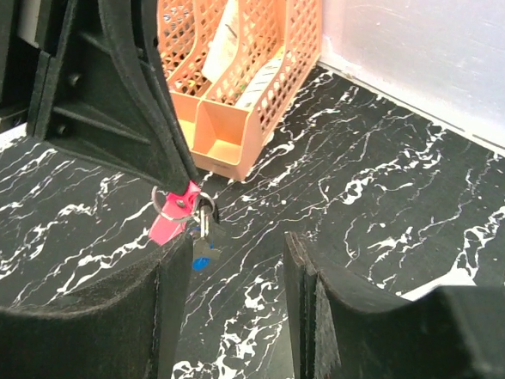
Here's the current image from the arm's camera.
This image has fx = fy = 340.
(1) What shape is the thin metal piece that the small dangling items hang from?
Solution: A round ring
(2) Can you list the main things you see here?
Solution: Black gripper parts, an orange plastic holder, a small bunch of items on a ring, and a marbled surface
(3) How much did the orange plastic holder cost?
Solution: Can't tell from the photo
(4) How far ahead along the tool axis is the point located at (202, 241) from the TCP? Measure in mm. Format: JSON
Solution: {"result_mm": 25}
